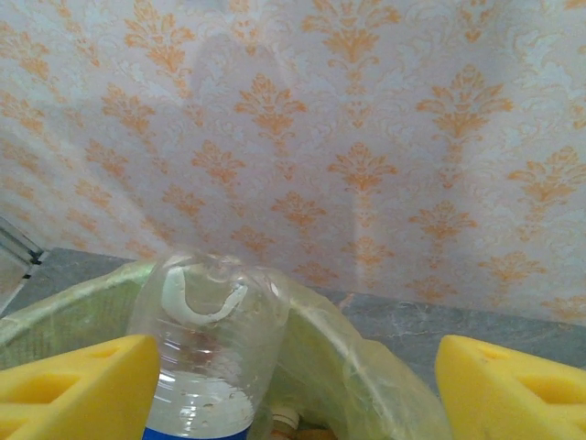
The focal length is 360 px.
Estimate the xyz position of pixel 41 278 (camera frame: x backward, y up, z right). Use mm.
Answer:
(-611, -105, -440)

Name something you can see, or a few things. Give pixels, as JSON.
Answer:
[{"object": "clear bottle", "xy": [206, 339]}]

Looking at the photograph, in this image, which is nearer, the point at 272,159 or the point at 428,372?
the point at 272,159

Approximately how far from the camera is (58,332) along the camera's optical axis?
20.9 cm

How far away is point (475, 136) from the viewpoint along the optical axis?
254mm

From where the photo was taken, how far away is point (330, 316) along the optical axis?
16.4 centimetres

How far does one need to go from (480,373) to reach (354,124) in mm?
227

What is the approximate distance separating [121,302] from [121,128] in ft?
0.671

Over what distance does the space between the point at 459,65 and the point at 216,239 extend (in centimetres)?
34.7

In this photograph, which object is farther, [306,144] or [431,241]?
[431,241]

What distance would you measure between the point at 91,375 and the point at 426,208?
0.303 metres

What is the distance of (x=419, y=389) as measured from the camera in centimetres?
13.7

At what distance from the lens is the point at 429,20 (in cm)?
20.5

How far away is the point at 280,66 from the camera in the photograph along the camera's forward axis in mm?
253

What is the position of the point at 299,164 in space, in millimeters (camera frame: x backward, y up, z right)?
(-325, 47, 3)

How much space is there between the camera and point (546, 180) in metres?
0.267

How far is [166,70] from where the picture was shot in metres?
0.282

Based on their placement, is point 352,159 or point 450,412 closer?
point 450,412
